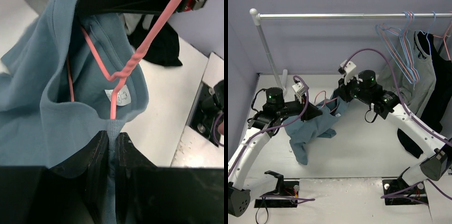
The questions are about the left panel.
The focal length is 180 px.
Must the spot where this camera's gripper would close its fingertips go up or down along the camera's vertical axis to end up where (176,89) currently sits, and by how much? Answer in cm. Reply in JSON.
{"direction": "up", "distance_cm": 9.2}

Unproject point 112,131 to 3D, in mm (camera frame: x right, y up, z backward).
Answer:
(1, -14, -127)

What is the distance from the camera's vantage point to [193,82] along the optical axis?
24.44 inches

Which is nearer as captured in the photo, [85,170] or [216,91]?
[85,170]

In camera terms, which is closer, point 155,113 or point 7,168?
point 7,168

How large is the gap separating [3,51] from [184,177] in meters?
0.53

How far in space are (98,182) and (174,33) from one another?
69.9 cm

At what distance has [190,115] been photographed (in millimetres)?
553

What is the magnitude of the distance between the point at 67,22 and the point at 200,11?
2.228 ft

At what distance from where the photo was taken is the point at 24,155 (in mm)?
339

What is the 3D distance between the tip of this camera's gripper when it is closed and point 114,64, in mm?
69

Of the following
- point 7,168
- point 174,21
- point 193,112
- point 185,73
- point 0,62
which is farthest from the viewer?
point 174,21

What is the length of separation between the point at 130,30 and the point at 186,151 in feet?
1.30

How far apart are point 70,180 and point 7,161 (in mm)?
344

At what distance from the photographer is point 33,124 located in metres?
0.35

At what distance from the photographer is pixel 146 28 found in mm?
569

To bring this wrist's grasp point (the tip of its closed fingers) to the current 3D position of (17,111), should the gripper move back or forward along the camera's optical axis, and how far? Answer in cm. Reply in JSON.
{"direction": "forward", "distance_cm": 20.3}

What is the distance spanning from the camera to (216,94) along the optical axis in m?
0.50

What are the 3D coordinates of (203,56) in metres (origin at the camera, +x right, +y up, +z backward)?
(0.356, 0.216, -0.696)

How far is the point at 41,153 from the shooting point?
1.124ft

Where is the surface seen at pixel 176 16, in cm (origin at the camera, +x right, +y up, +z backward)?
(25.3, 37.5, -70.4)

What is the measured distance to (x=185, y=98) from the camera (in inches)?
22.78

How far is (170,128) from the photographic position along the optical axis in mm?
513

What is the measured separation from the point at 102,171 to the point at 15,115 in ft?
1.03

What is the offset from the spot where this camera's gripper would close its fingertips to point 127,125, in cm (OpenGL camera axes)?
(4.1, -1.6, -32.4)

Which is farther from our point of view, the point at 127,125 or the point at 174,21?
the point at 174,21

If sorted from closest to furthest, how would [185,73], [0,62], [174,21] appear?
1. [0,62]
2. [185,73]
3. [174,21]
